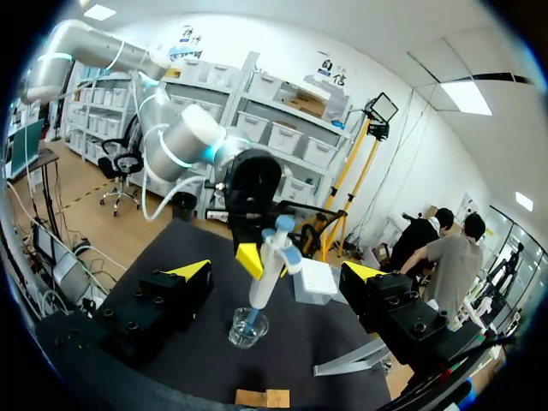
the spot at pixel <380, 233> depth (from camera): 93 in.
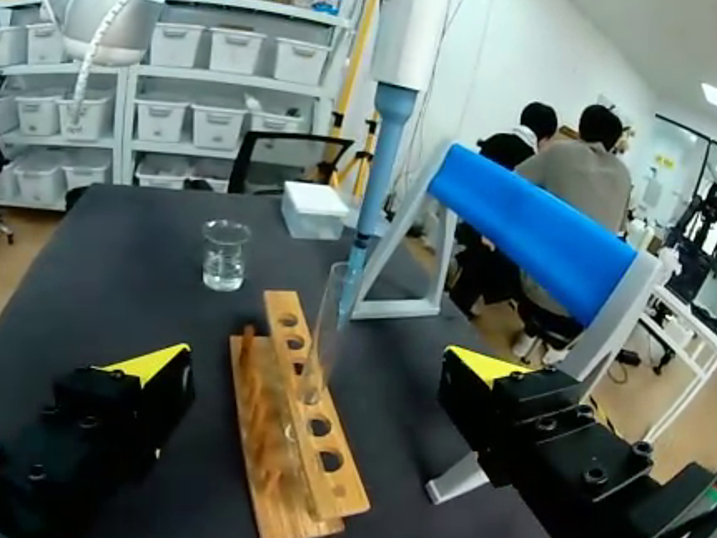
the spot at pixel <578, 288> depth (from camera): 9 in.
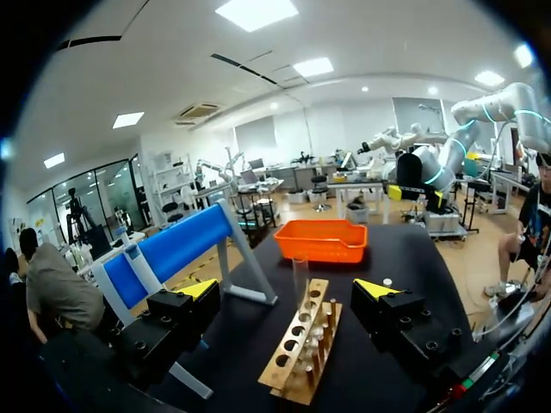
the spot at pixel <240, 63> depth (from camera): 74 in.
